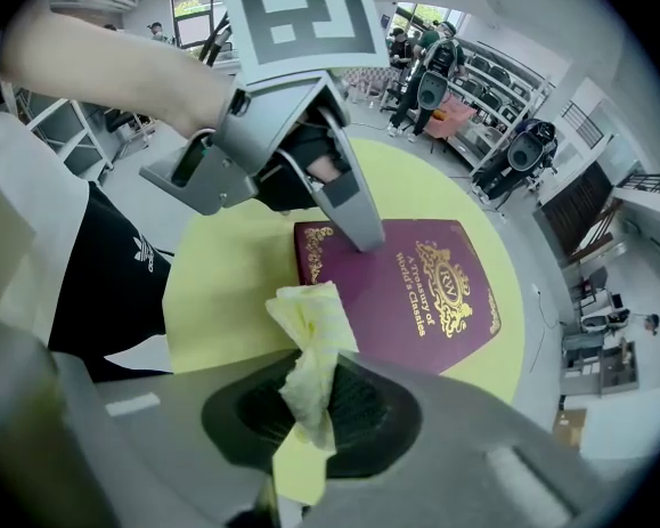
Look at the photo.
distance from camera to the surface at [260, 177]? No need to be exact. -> 11cm
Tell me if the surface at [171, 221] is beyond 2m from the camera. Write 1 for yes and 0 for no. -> 0
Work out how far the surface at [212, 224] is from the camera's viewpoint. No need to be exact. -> 17cm
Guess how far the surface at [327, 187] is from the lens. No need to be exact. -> 9cm
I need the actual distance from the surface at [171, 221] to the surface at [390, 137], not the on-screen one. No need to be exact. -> 259cm
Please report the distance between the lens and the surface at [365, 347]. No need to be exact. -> 12cm
